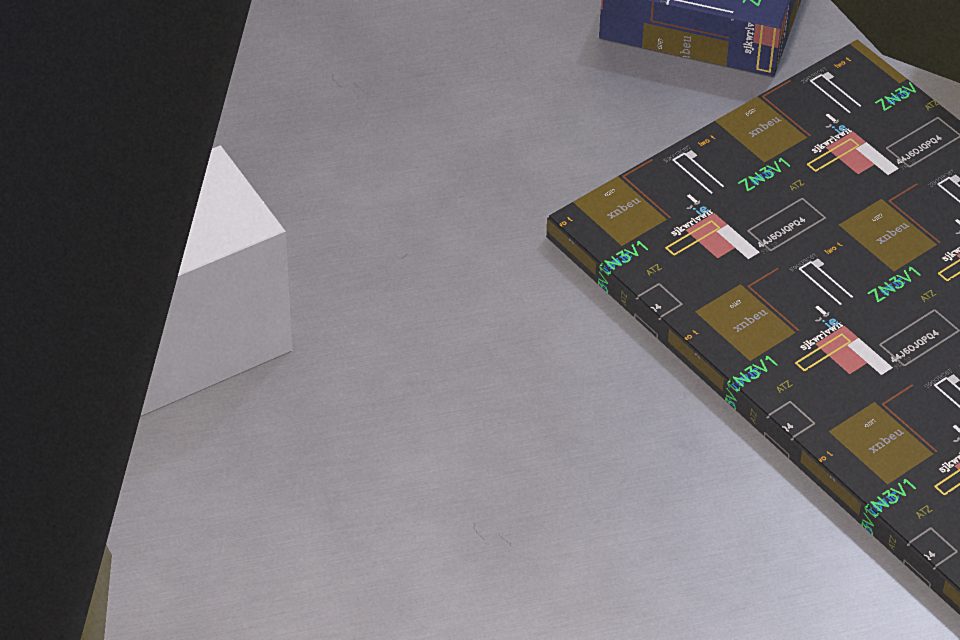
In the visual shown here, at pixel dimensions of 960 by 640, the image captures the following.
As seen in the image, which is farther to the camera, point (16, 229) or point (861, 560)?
point (861, 560)

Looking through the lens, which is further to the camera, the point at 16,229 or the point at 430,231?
the point at 430,231

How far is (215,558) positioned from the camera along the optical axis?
1045 millimetres

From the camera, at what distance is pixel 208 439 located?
1.081 meters

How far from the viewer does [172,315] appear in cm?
105.8

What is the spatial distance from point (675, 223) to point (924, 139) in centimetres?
11.3

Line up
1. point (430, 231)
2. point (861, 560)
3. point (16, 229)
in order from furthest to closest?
point (430, 231), point (861, 560), point (16, 229)

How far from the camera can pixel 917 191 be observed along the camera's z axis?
1154 millimetres

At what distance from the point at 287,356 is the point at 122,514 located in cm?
9.5

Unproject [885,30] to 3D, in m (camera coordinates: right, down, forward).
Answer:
(0.082, -0.059, 0.588)

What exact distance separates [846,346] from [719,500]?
3.28 inches

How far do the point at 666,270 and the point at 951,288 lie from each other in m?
0.110

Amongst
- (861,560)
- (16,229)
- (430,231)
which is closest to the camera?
(16,229)

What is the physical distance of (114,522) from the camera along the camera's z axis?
3.460 feet

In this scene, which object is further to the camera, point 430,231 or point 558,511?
point 430,231

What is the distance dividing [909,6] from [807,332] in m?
0.526

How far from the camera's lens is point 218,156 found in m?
1.085

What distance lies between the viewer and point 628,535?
105.4 centimetres

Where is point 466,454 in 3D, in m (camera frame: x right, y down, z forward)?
(-0.005, 0.050, 1.078)

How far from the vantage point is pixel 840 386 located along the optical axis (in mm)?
1087

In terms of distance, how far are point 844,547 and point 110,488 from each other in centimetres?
34.7

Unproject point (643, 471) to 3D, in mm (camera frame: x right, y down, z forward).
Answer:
(60, 56, 1074)

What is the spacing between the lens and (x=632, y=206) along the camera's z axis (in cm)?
114.7
